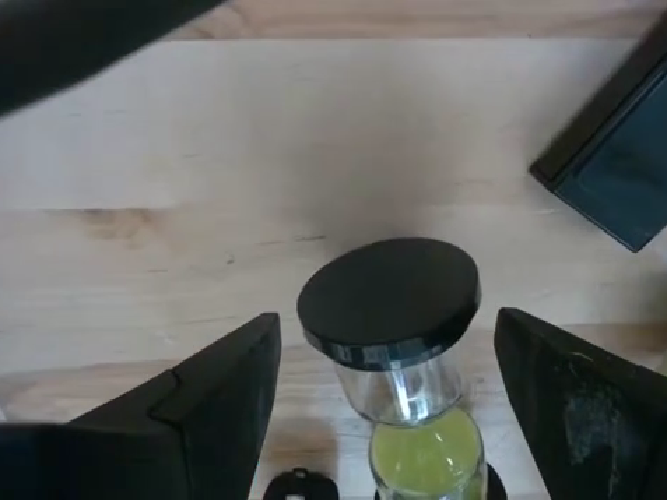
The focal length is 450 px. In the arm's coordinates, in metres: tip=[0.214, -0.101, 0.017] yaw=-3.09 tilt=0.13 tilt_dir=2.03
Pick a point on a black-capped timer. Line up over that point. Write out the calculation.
Black-capped timer: pixel (390, 345)
Going straight down, the gripper lands at: (394, 331)
Error right in the picture ≈ -0.003 m
Error up in the picture ≈ 0.007 m (as if seen from straight overhead; perspective puts the point's pixel below the landing spot)
Picture right, in the arm's axes = (cos(yaw), sin(yaw)) = (cos(-3.09), sin(-3.09)) = (-0.999, -0.052)
Picture up, in the arm's axes = (-sin(yaw), cos(yaw)) = (0.052, -0.999)
Move = error right × picture right + error up × picture up = -0.003 × (-0.999, -0.052) + 0.007 × (0.052, -0.999) = (0.003, -0.007) m
New position = tip + move = (0.214, -0.101) + (0.003, -0.007) = (0.217, -0.108) m
Distance to move = √(0.003² + (-0.007)²) = 0.008 m
Lined up to begin with (within 0.02 m)? 0.008 < 0.02, so yes
